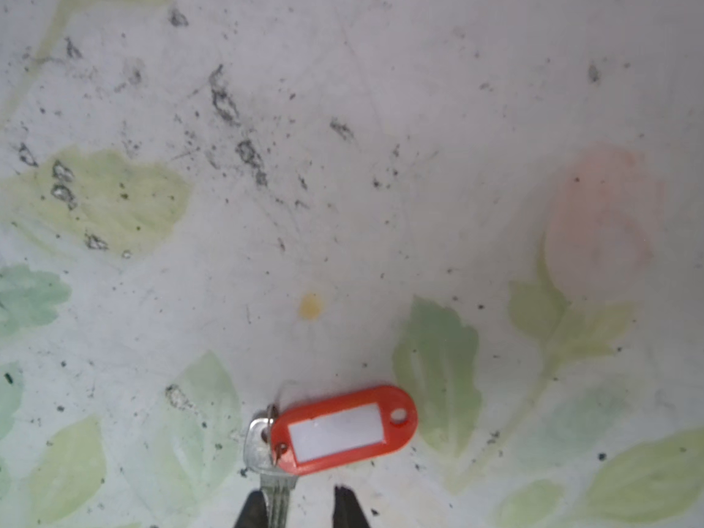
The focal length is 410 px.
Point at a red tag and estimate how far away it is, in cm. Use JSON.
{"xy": [350, 428], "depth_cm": 13.4}
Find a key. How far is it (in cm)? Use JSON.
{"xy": [277, 481], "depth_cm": 14.0}
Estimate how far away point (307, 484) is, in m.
0.140
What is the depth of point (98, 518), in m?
0.144
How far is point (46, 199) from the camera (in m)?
0.119
